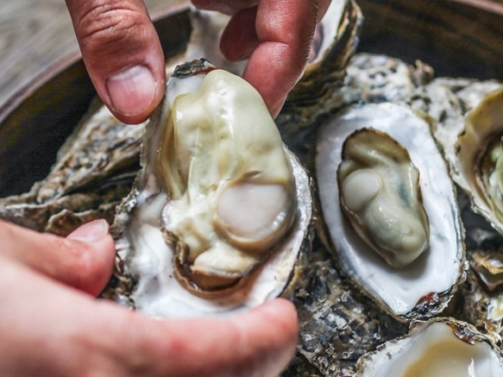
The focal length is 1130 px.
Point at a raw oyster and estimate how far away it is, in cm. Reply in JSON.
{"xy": [210, 203], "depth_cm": 34.8}
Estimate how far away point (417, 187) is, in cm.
41.5
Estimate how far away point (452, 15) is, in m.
0.473
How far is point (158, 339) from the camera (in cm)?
27.0
